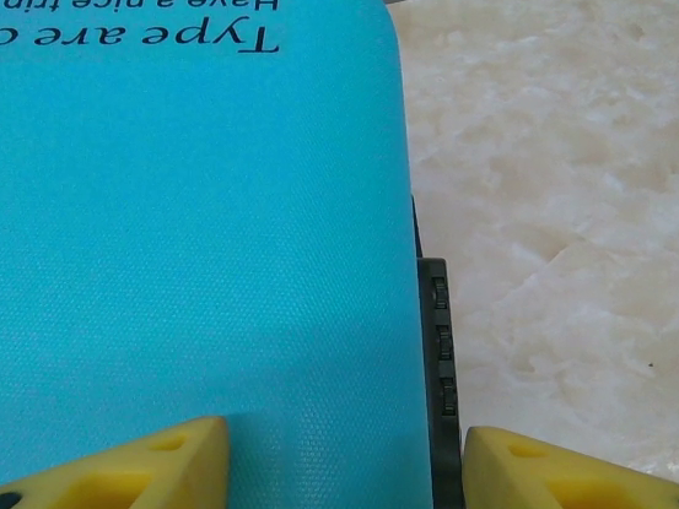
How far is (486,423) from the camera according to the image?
11.06 inches

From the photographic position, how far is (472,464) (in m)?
0.088

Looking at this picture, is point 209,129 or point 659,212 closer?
point 209,129

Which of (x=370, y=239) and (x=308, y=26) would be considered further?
(x=308, y=26)

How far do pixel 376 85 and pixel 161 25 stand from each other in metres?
0.063

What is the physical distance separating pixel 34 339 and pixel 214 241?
42mm

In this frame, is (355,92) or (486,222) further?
(486,222)

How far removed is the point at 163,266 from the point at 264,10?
81 mm

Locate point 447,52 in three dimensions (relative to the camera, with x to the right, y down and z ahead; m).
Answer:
(0.089, -0.166, 0.400)

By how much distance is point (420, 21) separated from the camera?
1.368ft

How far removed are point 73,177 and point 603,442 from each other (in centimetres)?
29.4

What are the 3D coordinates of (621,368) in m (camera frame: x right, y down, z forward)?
(0.171, 0.069, 0.286)

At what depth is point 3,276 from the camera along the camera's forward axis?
0.348ft

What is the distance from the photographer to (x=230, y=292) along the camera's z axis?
0.345 feet

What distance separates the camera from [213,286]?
0.347 ft

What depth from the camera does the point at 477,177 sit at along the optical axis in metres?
0.350

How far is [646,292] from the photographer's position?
0.303m

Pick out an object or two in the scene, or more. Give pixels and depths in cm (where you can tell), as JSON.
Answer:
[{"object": "luggage", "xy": [182, 220], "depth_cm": 11.3}, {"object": "black lock strip", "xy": [440, 342]}]
